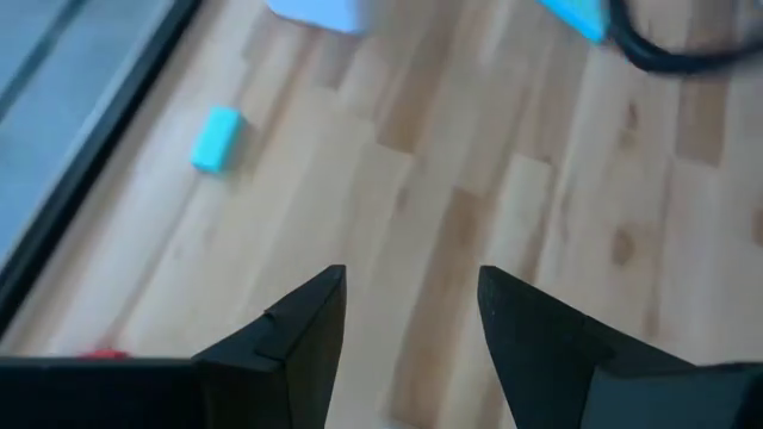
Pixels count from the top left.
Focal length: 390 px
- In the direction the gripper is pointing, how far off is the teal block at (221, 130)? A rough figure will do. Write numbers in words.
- Eleven inches.
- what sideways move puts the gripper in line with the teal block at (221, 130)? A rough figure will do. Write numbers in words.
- Six inches left.
